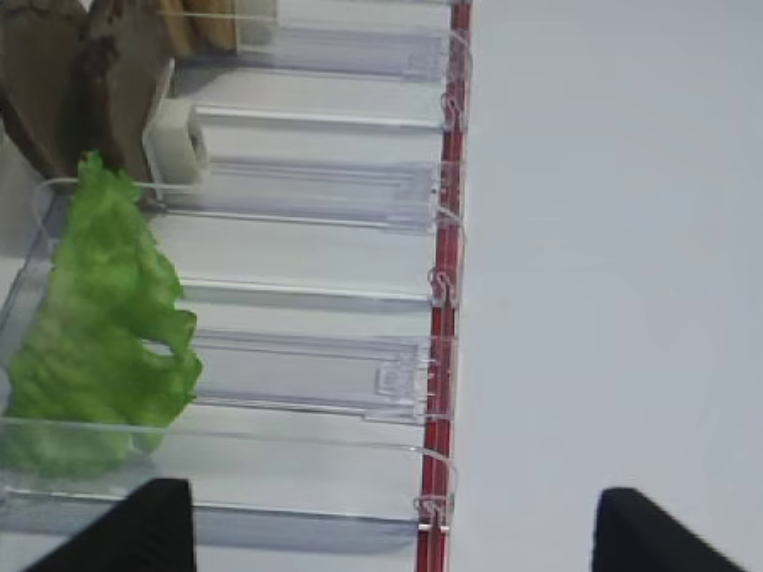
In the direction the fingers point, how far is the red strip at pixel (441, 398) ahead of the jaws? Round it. To be level with the red strip at pixel (441, 398), the gripper must still advance 20 cm.
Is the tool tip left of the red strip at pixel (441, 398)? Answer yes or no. yes
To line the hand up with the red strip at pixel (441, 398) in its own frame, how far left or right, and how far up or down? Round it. In the end effector's frame, pointing the fingers straight at the red strip at pixel (441, 398) calls for a shift of 2 cm right and 7 cm down.
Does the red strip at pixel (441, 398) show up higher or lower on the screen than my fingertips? The red strip at pixel (441, 398) is higher in the picture.
